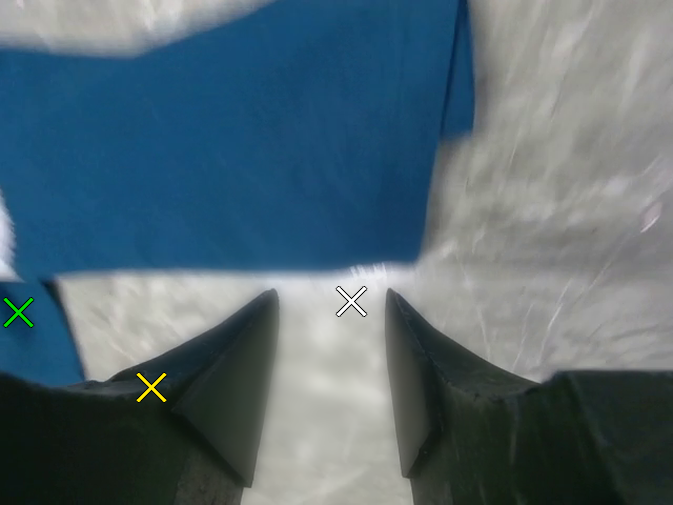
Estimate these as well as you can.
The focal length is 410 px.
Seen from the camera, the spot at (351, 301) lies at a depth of 23.2 cm.
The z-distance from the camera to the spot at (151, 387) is 6.6 cm.
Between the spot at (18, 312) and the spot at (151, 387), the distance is 32.7 cm.
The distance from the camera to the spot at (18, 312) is 31.0 cm.
